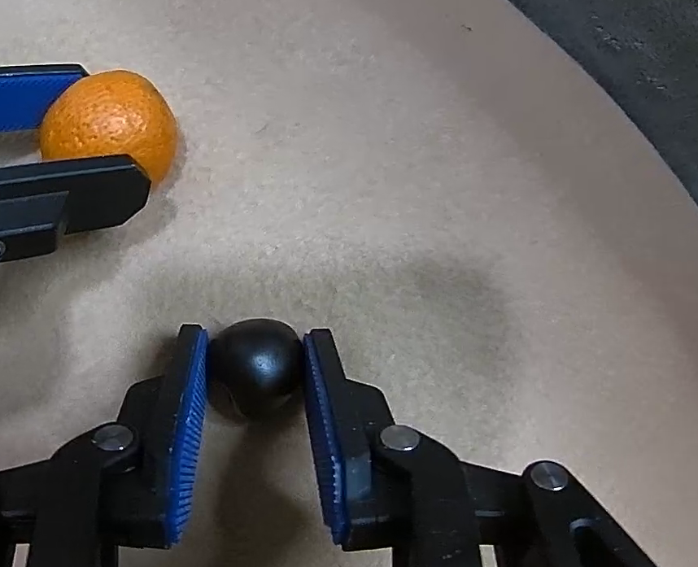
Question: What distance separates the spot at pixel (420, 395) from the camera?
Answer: 0.133 metres.

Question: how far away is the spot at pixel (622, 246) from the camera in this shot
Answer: 0.150 metres.

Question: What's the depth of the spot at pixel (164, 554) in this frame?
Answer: 0.116 metres.

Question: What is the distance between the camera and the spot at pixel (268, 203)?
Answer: 0.134 metres.

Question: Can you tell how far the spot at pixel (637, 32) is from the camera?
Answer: 0.130 metres.

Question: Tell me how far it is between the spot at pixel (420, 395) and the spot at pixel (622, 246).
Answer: 0.084 metres.

